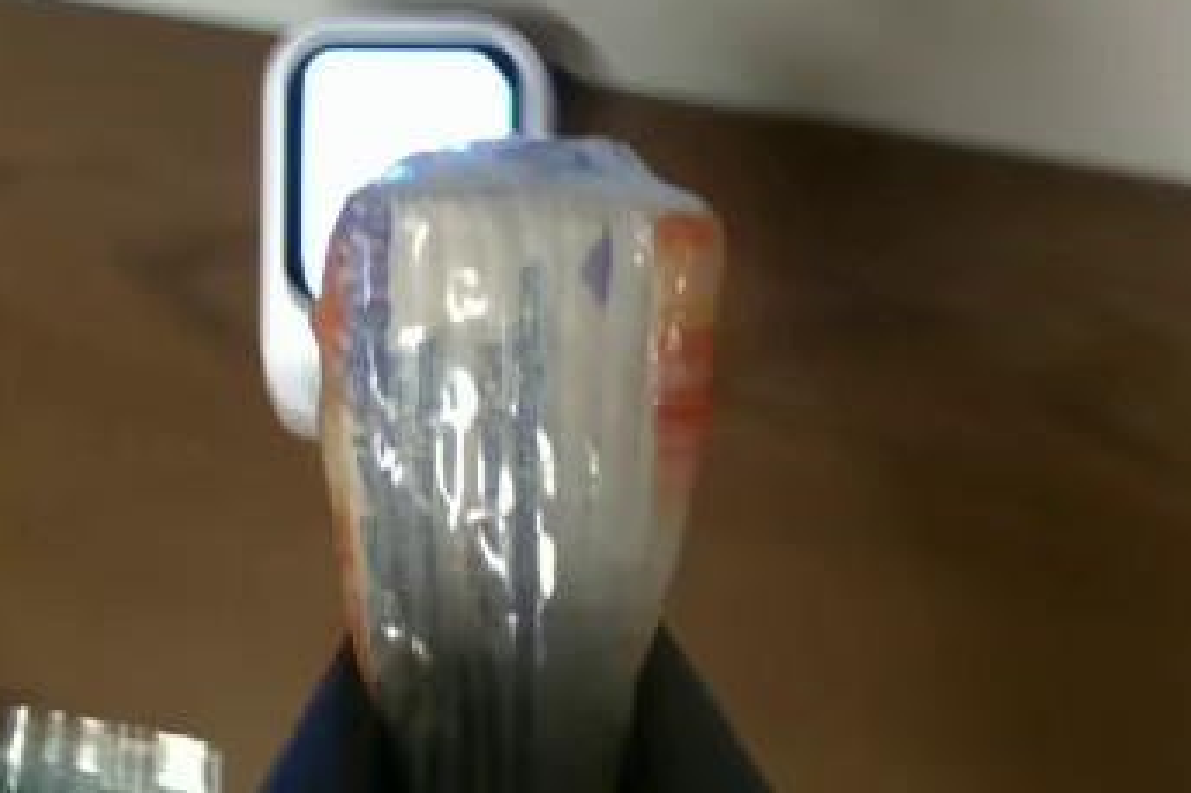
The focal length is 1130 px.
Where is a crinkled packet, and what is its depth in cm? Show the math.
Pixel: (527, 261)
Edges: (334, 518), (676, 546)
Span in the image = sqrt((676 - 334)**2 + (546 - 518)**2) = 343 px
Actual span ~ 2.3 cm
Distance from the camera = focal length * actual span / span in the image = 1130 * 2.3 / 343 = 7.6 cm
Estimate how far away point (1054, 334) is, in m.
0.405
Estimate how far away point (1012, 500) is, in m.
0.385
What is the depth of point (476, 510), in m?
0.072
